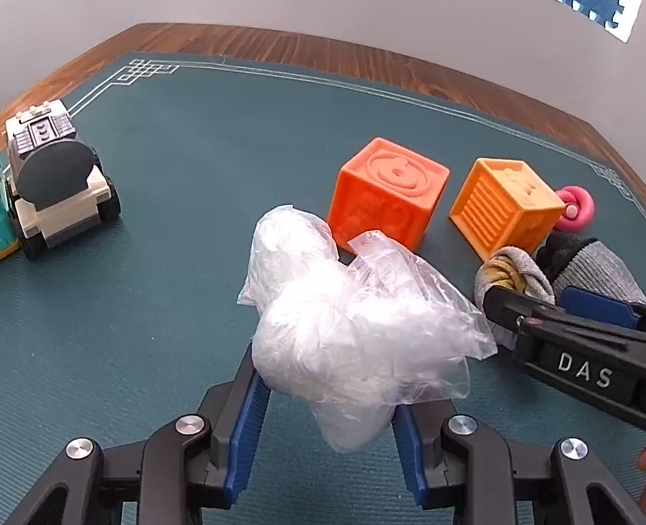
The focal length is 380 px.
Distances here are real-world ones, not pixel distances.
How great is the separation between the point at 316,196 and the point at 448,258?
10.2 cm

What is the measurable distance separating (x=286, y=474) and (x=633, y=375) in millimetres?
136

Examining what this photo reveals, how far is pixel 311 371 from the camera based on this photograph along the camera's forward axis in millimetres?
92

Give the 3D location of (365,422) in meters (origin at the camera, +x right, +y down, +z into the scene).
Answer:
(0.011, 0.042, 0.092)

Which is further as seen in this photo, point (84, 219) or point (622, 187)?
point (622, 187)

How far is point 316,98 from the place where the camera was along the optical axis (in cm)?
39.0

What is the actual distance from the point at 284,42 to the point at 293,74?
0.548 ft

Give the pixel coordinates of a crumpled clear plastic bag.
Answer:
(350,333)

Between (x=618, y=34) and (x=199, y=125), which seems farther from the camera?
(x=618, y=34)

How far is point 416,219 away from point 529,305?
0.07 metres

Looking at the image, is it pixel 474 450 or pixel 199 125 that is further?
pixel 199 125

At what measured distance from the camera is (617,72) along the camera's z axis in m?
0.57

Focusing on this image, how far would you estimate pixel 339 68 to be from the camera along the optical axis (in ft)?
1.59

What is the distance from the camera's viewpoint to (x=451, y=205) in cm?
29.2

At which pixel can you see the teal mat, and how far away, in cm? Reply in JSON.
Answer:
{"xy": [138, 346], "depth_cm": 16.5}

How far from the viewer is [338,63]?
1.652 ft

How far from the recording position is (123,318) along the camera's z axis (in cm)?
17.4

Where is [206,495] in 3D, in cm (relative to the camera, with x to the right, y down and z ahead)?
(-2.4, 4.9, 6.6)

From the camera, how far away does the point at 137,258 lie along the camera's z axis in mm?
200
